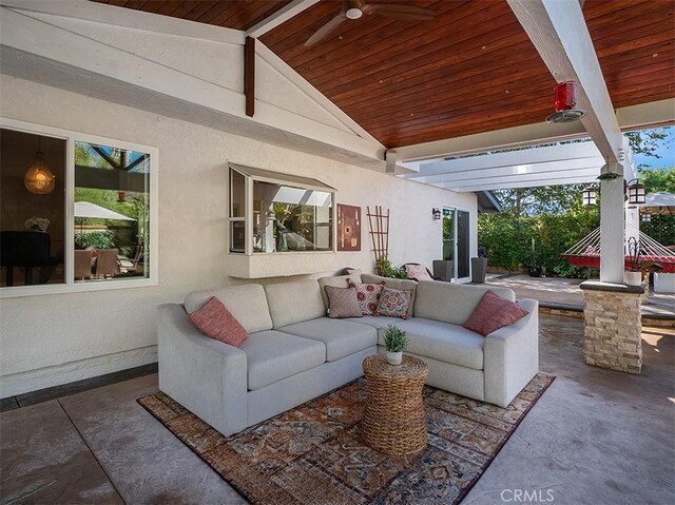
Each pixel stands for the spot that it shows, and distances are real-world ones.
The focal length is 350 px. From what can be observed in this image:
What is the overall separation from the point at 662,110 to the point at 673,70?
605 millimetres

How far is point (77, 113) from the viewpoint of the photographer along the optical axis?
3.44m

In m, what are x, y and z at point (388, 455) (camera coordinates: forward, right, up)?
(2.28, 0.34, -1.34)

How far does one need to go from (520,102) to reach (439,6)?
1838 millimetres

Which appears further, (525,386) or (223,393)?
(525,386)

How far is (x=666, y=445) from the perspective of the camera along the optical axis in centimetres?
241

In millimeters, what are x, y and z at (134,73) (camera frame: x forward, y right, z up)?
(3203, -1878, 1658)

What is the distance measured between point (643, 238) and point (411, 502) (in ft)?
22.9

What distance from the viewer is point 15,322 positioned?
10.3 feet

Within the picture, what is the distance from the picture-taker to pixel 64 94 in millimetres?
3352

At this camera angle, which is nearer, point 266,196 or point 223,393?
point 223,393

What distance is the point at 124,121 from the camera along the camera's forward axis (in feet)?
12.2

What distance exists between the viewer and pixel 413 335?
3.45 m

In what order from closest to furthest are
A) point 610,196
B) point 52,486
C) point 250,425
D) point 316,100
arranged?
point 52,486, point 250,425, point 610,196, point 316,100

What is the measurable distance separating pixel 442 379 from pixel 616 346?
7.39 ft

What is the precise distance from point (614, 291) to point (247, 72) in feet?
16.3

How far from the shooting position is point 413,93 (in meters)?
4.70

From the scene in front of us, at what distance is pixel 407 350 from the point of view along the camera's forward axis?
351cm

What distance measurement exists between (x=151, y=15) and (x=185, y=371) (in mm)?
3369

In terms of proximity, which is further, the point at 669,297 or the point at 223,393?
the point at 669,297

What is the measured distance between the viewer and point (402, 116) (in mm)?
5281

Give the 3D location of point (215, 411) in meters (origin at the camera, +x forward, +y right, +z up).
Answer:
(2.55, -0.90, -1.17)

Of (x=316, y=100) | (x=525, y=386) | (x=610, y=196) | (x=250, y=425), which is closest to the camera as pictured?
(x=250, y=425)
